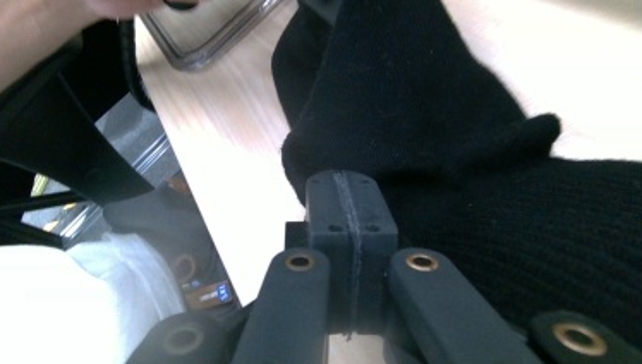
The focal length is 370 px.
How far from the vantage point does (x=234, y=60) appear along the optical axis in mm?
236

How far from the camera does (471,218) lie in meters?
0.096

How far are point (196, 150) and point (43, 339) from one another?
0.139 meters

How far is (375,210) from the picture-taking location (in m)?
0.087

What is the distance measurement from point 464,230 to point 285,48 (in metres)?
0.152

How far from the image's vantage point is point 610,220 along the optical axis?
0.278 feet

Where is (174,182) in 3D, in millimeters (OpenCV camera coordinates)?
(-125, 1, 310)

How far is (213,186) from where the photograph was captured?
0.194 meters

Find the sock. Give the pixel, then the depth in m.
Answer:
(423,83), 0.132 m

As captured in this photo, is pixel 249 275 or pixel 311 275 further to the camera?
pixel 249 275

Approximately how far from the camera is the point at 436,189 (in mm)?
112

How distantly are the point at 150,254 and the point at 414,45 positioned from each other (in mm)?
240

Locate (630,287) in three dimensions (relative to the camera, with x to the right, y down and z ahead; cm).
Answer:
(6.0, 2.1, 7.5)

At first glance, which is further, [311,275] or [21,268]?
[21,268]

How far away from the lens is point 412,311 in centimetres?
6.1

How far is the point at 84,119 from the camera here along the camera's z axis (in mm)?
399

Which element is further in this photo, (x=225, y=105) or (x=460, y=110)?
(x=225, y=105)

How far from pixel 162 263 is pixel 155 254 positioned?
0.64 inches
